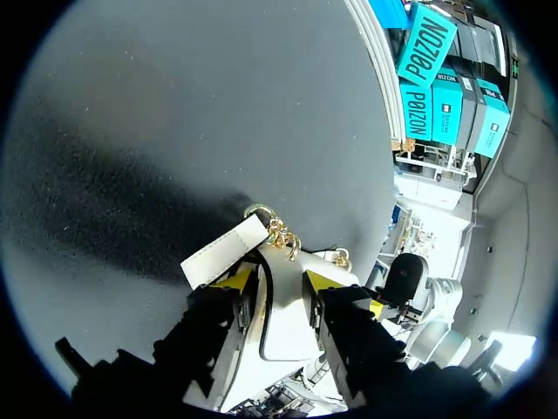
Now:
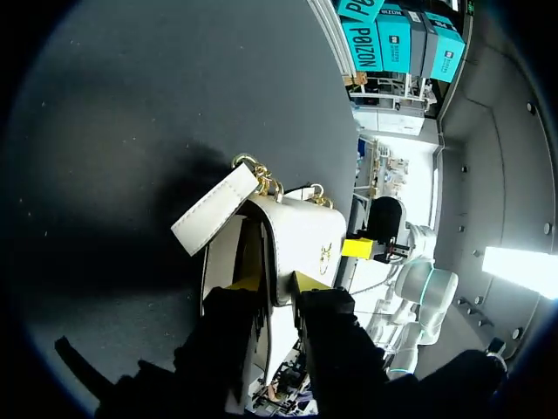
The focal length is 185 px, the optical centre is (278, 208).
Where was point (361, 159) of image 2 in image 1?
[393, 226]
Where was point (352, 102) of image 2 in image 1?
[396, 167]
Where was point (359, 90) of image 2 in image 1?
[405, 155]
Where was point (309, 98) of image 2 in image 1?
[355, 163]
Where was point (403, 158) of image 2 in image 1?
[433, 232]
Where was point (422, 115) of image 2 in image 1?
[460, 189]
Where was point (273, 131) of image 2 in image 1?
[311, 193]
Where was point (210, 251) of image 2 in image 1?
hidden
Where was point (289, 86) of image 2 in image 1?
[337, 149]
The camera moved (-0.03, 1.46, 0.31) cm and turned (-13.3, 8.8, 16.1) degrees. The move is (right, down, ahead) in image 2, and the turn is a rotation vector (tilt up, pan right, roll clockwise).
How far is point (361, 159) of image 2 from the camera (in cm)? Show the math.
In image 1: (393, 226)
Lens distortion: too large to triangulate
Depth ≈ 442.3 cm
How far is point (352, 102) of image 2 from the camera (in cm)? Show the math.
In image 1: (396, 167)
Lens distortion: too large to triangulate
Depth ≈ 323.7 cm
